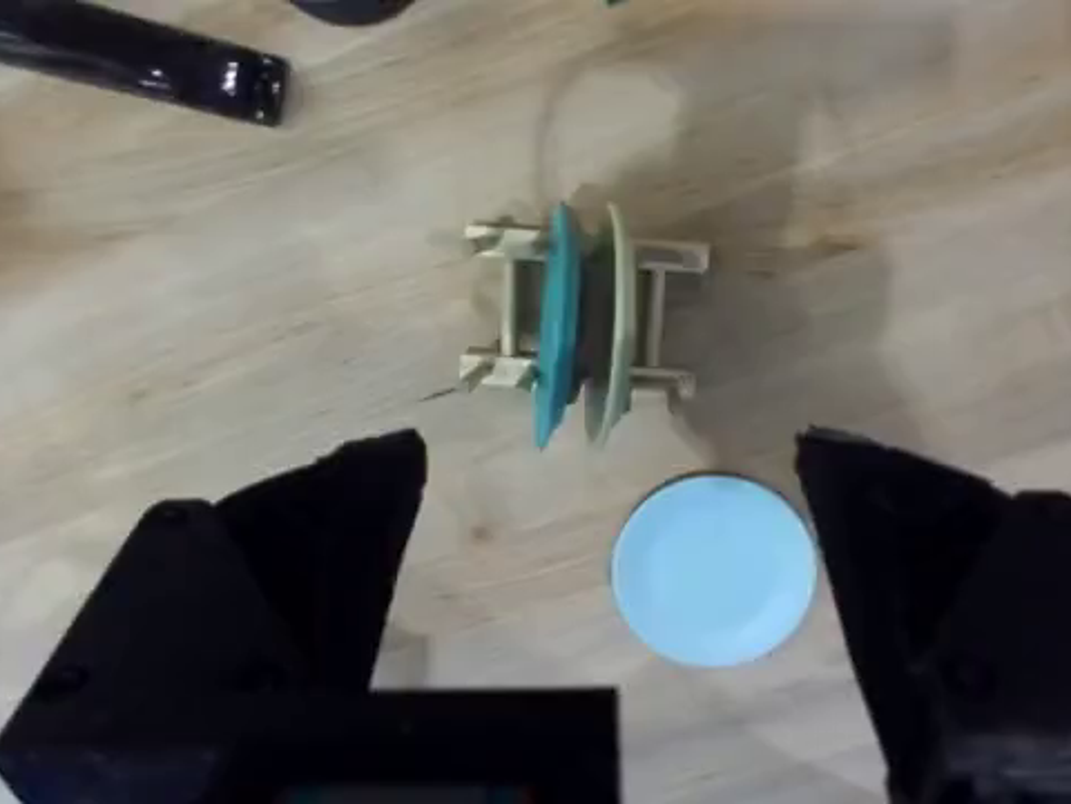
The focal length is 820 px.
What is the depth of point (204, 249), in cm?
44.4
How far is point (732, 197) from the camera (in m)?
0.427
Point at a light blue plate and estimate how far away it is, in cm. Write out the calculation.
Pixel: (715, 557)
Endpoints: (714, 476), (714, 666)
Size in the image = 666 − 476 = 190 px
Actual size ≈ 11.4 cm
Depth = focal length × actual size ÷ size in the image = 820 × 11.4 ÷ 190 = 49.2 cm
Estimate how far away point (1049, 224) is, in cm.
42.3
